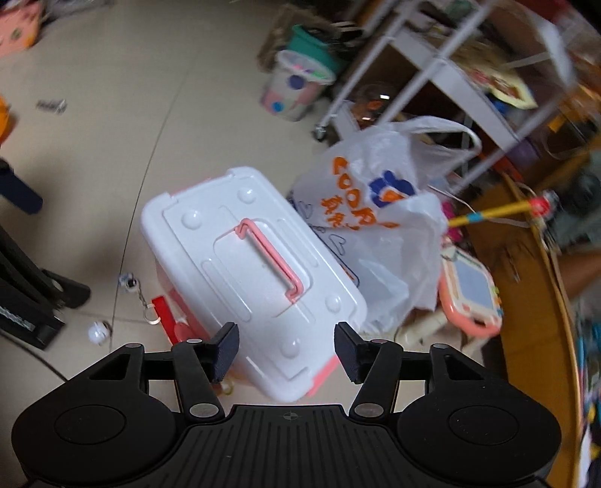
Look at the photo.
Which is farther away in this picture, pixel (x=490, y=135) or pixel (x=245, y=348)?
Pixel (x=490, y=135)
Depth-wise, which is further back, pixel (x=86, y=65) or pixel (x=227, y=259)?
Pixel (x=86, y=65)
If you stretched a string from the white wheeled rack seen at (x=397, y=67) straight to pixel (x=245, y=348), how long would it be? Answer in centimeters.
92.8 centimetres
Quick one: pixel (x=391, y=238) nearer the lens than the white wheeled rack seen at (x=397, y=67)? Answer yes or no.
Yes
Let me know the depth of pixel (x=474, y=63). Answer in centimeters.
43.2 centimetres
